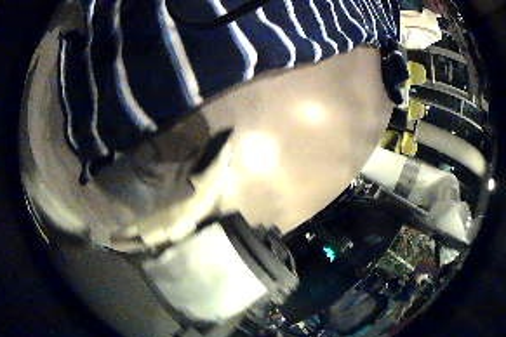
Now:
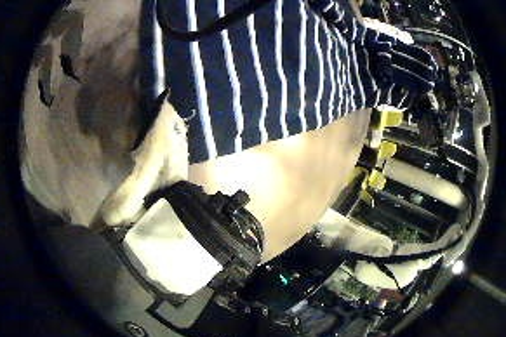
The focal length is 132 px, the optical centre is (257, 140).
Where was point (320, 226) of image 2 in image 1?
[372, 171]
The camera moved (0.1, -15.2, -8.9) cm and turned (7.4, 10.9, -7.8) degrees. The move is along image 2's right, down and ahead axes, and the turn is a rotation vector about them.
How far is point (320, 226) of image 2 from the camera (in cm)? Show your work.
Same point in image 1: (372, 171)
Lens distortion: too large to triangulate
Estimated depth ≈ 38.0 cm
